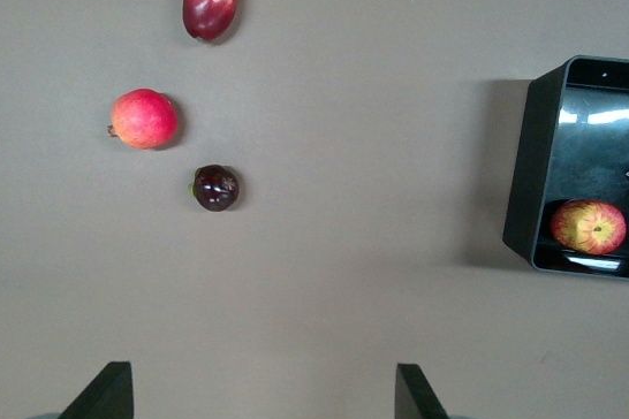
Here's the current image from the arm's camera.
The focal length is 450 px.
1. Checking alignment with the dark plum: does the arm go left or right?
left
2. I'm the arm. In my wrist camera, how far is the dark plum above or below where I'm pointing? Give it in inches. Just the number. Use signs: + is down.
-2.6
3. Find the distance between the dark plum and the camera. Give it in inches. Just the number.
22.3
